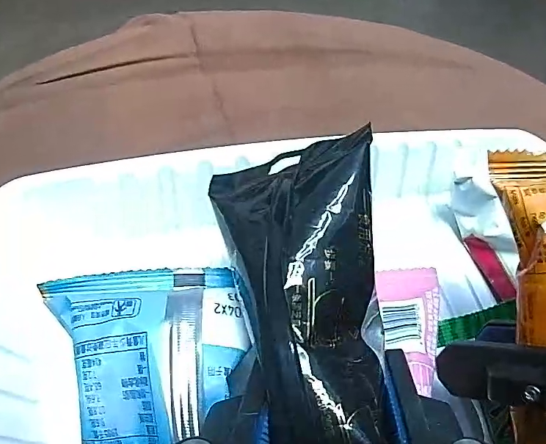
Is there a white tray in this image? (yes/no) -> Yes
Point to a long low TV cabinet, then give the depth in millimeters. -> I can't find the long low TV cabinet in this picture.
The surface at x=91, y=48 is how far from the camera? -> 286 millimeters
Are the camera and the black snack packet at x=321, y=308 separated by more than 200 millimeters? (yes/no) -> No
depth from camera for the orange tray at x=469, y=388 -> The camera can't see the orange tray from here.
